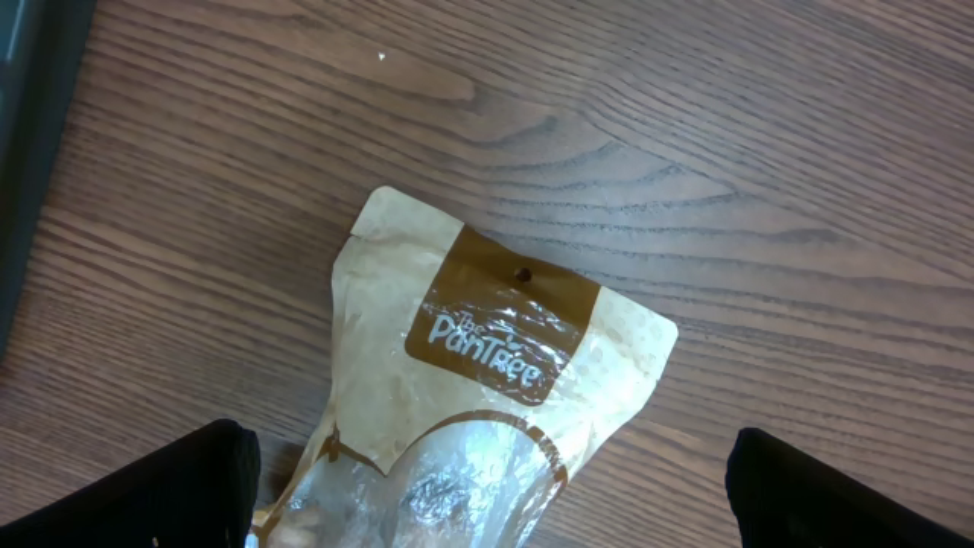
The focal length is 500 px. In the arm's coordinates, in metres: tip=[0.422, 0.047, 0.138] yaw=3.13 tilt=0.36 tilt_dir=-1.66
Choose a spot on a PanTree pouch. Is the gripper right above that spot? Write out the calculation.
PanTree pouch: at (487, 350)
Going straight down, the gripper lands at: (479, 326)
Gap right in the picture ≈ 0.004 m
Gap up in the picture ≈ -0.011 m
Picture right, in the arm's axes = (cos(yaw), sin(yaw)) = (cos(3.13), sin(3.13)) = (-1.000, 0.012)
Picture up, in the arm's axes = (-sin(yaw), cos(yaw)) = (-0.012, -1.000)
Move = gap right × picture right + gap up × picture up = 0.004 × (-1.000, 0.012) + (-0.011) × (-0.012, -1.000) = (-0.004, 0.011) m
New position = tip + move = (0.422, 0.047) + (-0.004, 0.011) = (0.418, 0.058) m
Distance to move = √((-0.004)² + 0.011²) = 0.012 m
Lined up (within 0.02 m)? 0.012 < 0.02, so yes
